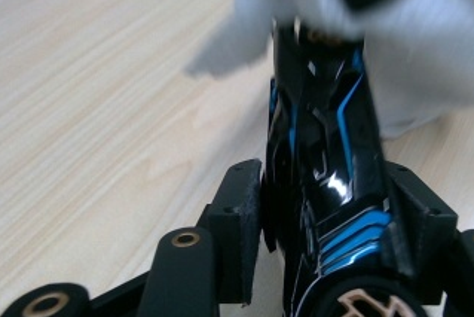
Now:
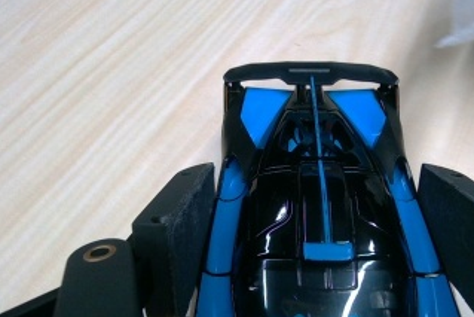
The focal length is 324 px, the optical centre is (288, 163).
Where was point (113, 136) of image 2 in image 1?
[123, 95]
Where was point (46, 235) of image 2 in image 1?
[61, 165]
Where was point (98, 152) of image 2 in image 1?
[109, 106]
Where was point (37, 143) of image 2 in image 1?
[60, 101]
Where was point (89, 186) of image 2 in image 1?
[100, 130]
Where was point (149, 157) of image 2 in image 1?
[151, 109]
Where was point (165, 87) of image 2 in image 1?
[169, 61]
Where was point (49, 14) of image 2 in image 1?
[78, 11]
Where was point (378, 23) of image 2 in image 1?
hidden
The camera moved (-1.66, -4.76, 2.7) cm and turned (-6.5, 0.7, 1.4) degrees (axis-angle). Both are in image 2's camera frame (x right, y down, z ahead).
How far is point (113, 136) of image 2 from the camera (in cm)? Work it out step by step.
Same point in image 1: (123, 95)
Lens distortion: small
Without the rotation = (123, 95) rotated by (6.5, -0.7, -1.4) degrees = (111, 59)
Parallax in y = 59 − 136 = -77 px
Pixels from centre = 59 − 163 = -104 px
Depth = (focal length × move down − pixels from centre × move ahead) / parallax = (324 × (-4.76) − (-104) × 2.7) / (-77) = (-1542.24 − (-280.8)) / (-77) = -1261.44 / (-77) = 16.4 cm
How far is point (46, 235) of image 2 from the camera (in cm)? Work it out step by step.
Same point in image 1: (61, 165)
Lens distortion: small
Without the rotation = (61, 165) rotated by (6.5, -0.7, -1.4) degrees = (54, 134)
Parallax in y = 134 − 235 = -101 px
Pixels from centre = 134 − 163 = -29 px
Depth = (focal length × move down − pixels from centre × move ahead) / parallax = (324 × (-4.76) − (-29) × 2.7) / (-101) = (-1542.24 − (-78.3)) / (-101) = -1463.94 / (-101) = 14.5 cm
